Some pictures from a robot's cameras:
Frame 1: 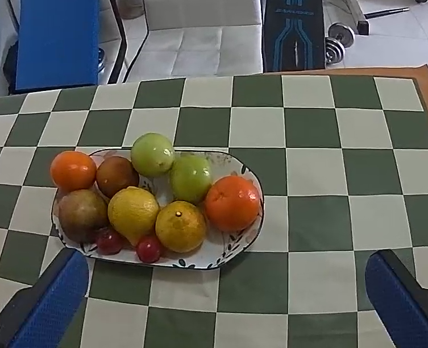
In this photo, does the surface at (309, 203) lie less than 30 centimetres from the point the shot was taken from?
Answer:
no
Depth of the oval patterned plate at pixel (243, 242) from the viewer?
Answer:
approximately 38.6 centimetres
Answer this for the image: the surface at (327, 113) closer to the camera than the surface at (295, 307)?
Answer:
no
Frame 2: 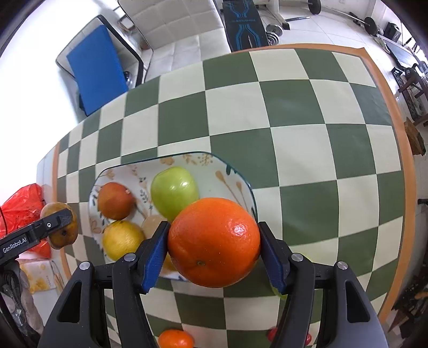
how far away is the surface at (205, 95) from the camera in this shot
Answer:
approximately 21.4 centimetres
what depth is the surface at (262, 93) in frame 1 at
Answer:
approximately 53.0 centimetres
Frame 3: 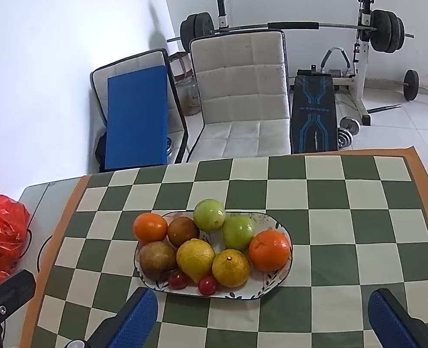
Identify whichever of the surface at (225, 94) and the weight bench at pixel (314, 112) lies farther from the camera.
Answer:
the weight bench at pixel (314, 112)
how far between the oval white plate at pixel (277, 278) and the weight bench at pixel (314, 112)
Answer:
approximately 142.8 centimetres
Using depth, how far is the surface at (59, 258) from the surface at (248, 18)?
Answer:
approximately 198.5 centimetres
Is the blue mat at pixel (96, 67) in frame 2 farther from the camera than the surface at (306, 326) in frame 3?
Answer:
yes
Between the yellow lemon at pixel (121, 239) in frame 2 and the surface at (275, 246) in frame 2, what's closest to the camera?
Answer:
the surface at (275, 246) in frame 2
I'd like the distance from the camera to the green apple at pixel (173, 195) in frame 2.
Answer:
approximately 15.8 centimetres
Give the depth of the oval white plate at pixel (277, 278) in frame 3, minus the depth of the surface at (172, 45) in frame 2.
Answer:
-24.6 centimetres
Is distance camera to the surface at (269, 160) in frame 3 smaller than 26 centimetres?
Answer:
no
